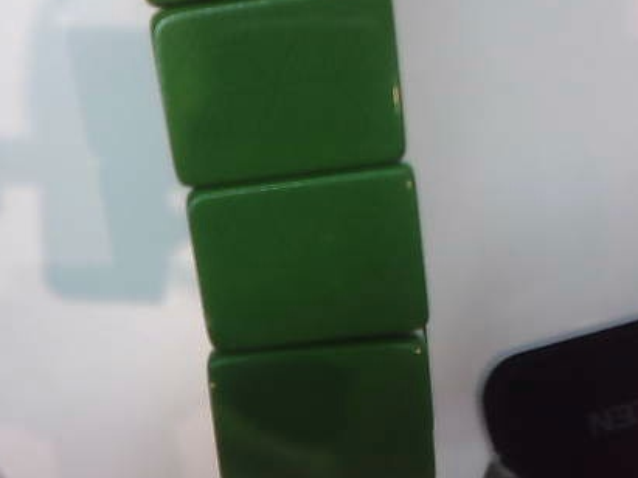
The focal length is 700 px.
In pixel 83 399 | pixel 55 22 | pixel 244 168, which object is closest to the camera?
pixel 244 168

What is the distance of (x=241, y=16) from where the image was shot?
0.123 metres

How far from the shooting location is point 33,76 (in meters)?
0.170

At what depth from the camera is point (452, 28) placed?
0.166m

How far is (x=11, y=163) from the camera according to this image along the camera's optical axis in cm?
17.6

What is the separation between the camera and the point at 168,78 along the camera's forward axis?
126 millimetres

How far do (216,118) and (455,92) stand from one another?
0.222ft

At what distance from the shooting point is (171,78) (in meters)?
0.126

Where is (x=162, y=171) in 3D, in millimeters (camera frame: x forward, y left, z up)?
(175, 39, 17)

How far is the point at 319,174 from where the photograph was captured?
13.0 cm

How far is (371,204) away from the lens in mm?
130

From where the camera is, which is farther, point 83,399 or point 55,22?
point 83,399

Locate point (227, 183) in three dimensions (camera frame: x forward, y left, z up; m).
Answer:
(0.131, 0.017, 0.010)

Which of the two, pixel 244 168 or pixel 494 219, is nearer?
pixel 244 168

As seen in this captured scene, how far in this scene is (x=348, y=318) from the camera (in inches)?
5.35

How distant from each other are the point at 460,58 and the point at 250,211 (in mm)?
70

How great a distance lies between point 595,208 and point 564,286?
21 mm

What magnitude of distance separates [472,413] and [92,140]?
0.396ft

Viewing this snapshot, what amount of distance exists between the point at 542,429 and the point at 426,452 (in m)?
0.056

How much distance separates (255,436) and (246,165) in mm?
55

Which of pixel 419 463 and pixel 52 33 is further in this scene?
pixel 52 33

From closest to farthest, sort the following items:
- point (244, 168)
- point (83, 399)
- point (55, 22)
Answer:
point (244, 168), point (55, 22), point (83, 399)

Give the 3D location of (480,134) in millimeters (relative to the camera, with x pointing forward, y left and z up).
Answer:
(172, -39, 26)
